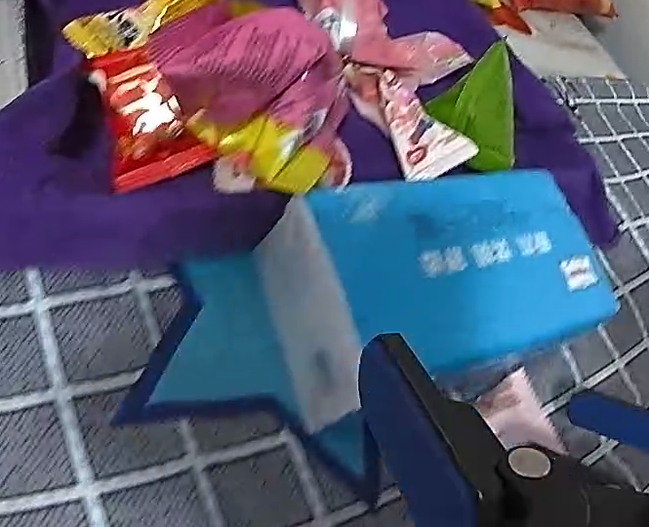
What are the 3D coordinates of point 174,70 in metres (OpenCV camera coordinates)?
(-0.054, -0.070, 0.206)

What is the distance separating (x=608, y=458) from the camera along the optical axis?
0.294 metres

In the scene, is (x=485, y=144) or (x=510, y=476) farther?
(x=485, y=144)

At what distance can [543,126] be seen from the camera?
384 mm

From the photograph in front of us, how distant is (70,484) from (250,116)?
0.532ft

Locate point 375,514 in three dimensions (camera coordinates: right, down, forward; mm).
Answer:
(26, 104, 236)

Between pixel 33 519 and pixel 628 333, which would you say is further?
pixel 628 333

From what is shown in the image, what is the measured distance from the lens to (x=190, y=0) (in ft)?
0.892

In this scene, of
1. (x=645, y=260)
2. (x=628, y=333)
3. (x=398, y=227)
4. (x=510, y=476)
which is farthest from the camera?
(x=645, y=260)

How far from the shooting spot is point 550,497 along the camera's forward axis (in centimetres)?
7.7

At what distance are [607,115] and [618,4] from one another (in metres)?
0.310

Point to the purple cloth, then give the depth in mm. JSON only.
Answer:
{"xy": [25, 209], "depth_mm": 203}

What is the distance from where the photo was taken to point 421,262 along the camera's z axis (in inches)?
9.20

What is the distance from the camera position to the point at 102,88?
255 mm

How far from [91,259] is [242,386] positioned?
8.1cm

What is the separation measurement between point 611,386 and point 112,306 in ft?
0.918

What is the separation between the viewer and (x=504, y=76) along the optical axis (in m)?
0.336

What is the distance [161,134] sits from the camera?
10.26 inches
